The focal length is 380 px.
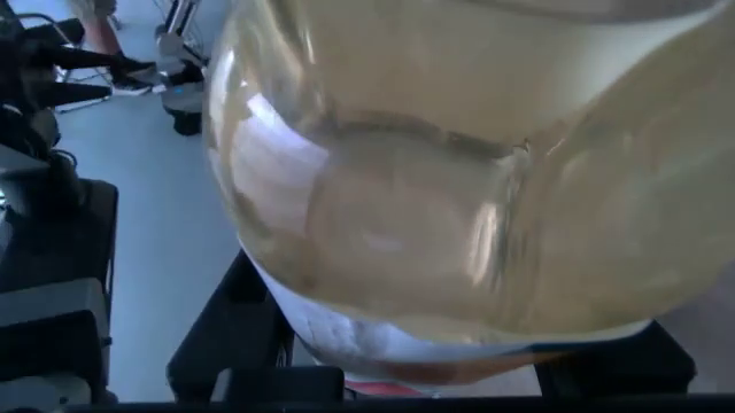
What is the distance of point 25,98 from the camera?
455 mm

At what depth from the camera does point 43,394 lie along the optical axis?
37.3 cm

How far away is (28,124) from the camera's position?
466mm
